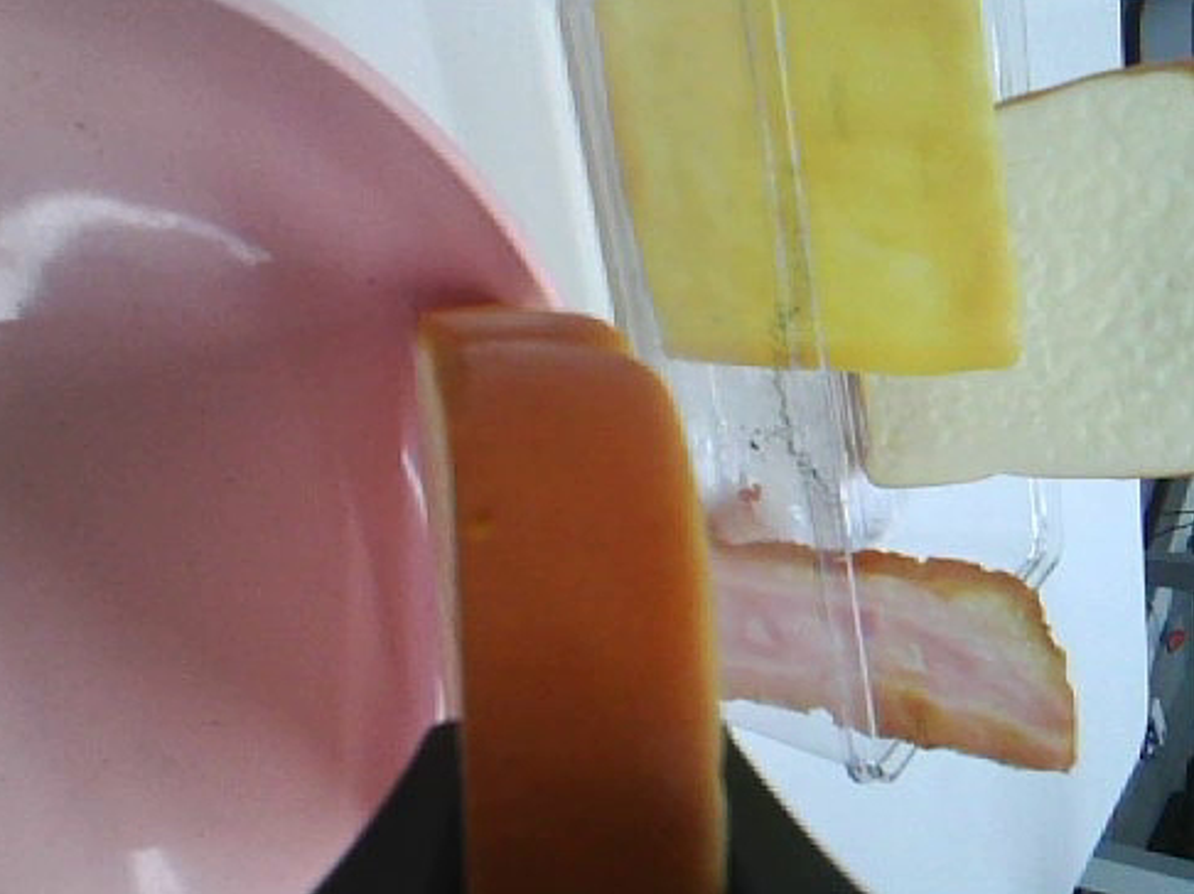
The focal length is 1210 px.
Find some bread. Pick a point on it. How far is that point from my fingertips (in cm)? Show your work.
Where the fingertips would meet: at (569, 807), depth ~ 12.1 cm
Bread: at (1182, 192), depth ~ 29.0 cm
Forward = object depth - fingertip depth = 29.0 - 12.1 = 16.9 cm
Right of the fingertips ~ 14.5 cm
Down from the fingertips ~ -10.2 cm
Straight-line distance = sqrt(forward**2 + right**2 + down**2) = sqrt(16.9**2 + 14.5**2 + (-10.2)**2) = 24.5 cm
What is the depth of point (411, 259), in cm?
19.1
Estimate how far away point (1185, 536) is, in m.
3.44
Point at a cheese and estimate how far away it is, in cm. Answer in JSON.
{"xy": [846, 246], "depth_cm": 22.8}
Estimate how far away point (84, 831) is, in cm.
17.5
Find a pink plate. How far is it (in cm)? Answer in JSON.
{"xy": [124, 241], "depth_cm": 17.0}
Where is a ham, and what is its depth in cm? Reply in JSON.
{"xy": [959, 652], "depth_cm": 24.3}
